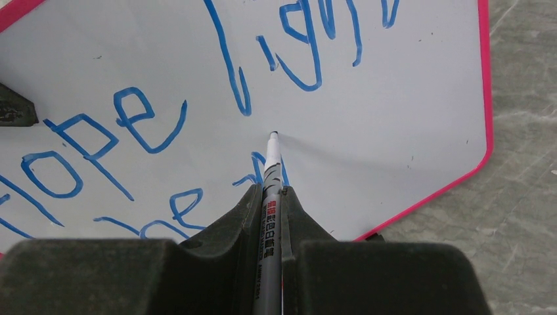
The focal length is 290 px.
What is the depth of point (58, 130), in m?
0.150
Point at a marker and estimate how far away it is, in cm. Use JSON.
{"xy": [267, 275], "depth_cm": 9.0}
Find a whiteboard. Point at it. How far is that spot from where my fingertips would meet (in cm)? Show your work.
Where the fingertips would meet: pixel (272, 192), depth ≈ 14.9 cm
Whiteboard: pixel (163, 82), depth ≈ 15.1 cm
Forward = object depth - fingertip depth = 15.1 - 14.9 = 0.2 cm
Right of the fingertips ≈ -5.8 cm
Down from the fingertips ≈ -5.8 cm
Distance = sqrt(forward^2 + right^2 + down^2) = sqrt(0.2^2 + (-5.8)^2 + (-5.8)^2) = 8.2 cm
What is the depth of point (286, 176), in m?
0.209
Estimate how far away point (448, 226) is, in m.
0.280
